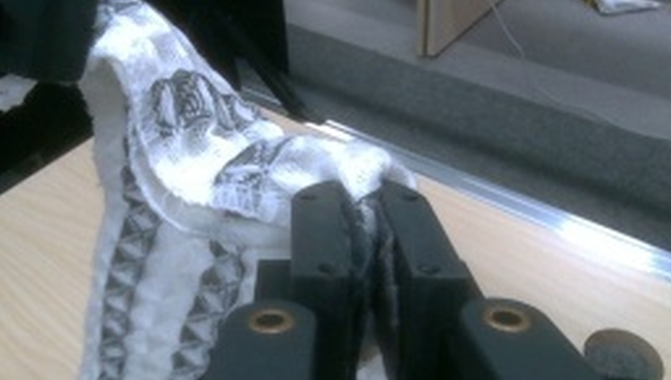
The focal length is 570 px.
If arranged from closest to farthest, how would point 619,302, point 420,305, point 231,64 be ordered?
point 420,305 → point 619,302 → point 231,64

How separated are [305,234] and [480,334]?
3.0cm

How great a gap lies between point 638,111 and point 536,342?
170.3 centimetres

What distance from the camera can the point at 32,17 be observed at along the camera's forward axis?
4.72 inches

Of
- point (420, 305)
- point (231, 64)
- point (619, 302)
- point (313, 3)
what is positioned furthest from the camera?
point (313, 3)

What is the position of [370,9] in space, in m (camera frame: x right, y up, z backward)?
(0.127, 0.667, -2.112)

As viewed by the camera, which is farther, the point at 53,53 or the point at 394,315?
the point at 53,53

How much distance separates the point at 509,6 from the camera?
2.04 meters

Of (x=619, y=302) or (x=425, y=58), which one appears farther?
(x=425, y=58)

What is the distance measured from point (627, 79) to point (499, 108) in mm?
390

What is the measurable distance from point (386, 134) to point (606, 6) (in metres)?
0.95

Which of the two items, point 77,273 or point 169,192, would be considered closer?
point 169,192

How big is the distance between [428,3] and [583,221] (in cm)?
80.8

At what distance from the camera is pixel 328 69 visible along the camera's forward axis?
1.85m

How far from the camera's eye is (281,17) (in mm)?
1452

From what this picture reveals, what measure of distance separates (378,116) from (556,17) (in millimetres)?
792

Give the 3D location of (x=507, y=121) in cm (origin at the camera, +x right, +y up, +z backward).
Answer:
(46.3, 18.5, -157.9)

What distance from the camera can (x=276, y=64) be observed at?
1.56 metres

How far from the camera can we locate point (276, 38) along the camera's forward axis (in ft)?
4.95

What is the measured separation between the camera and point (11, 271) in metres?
0.49

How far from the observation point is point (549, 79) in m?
1.70

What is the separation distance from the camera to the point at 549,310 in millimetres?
426

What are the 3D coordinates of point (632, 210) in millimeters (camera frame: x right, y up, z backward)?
(666, -47, -1320)
